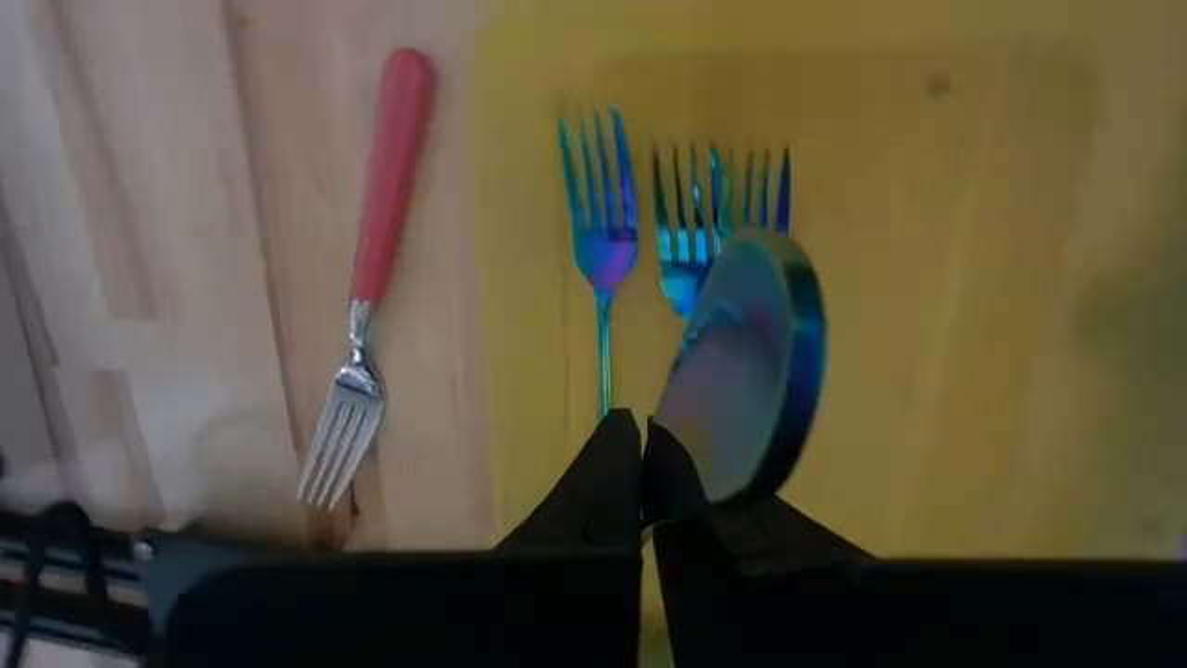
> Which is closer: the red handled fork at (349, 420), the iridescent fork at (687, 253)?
iridescent fork
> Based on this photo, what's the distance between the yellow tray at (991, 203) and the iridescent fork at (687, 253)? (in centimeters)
10.4
